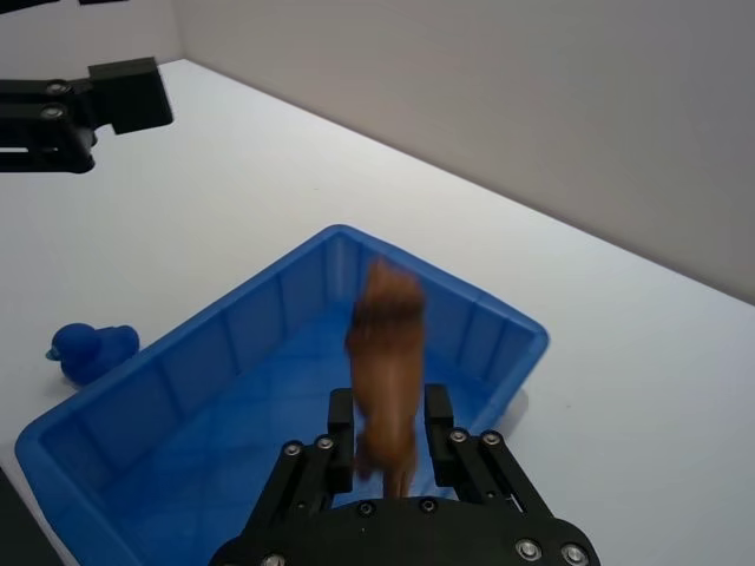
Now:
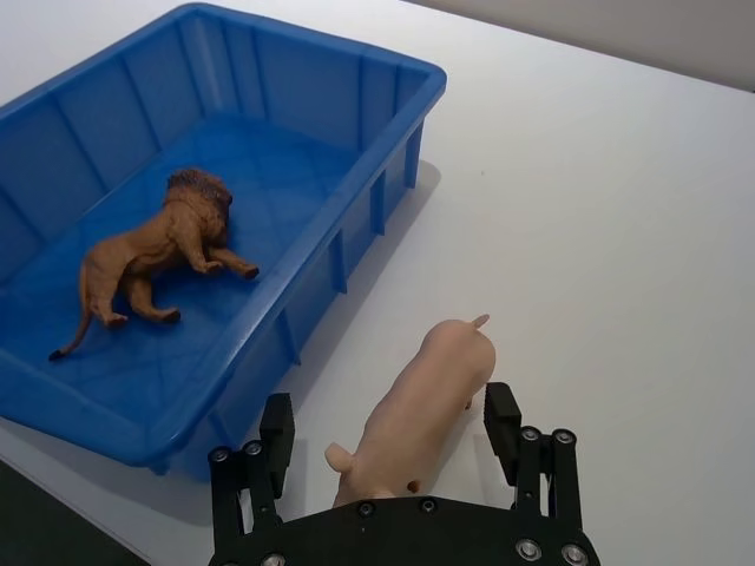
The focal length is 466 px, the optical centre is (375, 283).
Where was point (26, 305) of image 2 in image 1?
[161, 480]
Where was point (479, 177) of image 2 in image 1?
[566, 412]
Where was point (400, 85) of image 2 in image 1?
[505, 333]
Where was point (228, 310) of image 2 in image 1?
hidden
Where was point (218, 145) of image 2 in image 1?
[334, 337]
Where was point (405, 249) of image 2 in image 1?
hidden
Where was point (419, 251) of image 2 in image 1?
hidden
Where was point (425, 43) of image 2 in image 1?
[525, 249]
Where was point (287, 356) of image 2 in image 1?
out of view
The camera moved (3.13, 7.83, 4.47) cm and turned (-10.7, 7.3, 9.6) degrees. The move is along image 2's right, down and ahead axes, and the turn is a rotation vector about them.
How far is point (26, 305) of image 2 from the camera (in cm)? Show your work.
Match in image 1: (161, 480)
Lens distortion: small
Corrected for the turn = (161, 480) rotated by (10.7, -7.3, -9.6) degrees = (132, 430)
Shift in y = 430 - 305 = 125 px
Pixels from centre = 430 - 283 = 147 px
Depth = (focal length * move down - pixels from centre * move ahead) / shift = (466 * 7.83 - 147 * 4.47) / 125 = (3648.78 - 657.09) / 125 = 2991.69 / 125 = 23.9 cm
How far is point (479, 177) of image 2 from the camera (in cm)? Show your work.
Match in image 1: (566, 412)
Lens distortion: small
Corrected for the turn = (566, 412) rotated by (10.7, -7.3, -9.6) degrees = (506, 292)
Shift in y = 292 - 177 = 115 px
Pixels from centre = 292 - 283 = 9 px
Depth = (focal length * move down - pixels from centre * move ahead) / shift = (466 * 7.83 - 9 * 4.47) / 115 = (3648.78 - 40.23) / 115 = 3608.55 / 115 = 31.4 cm
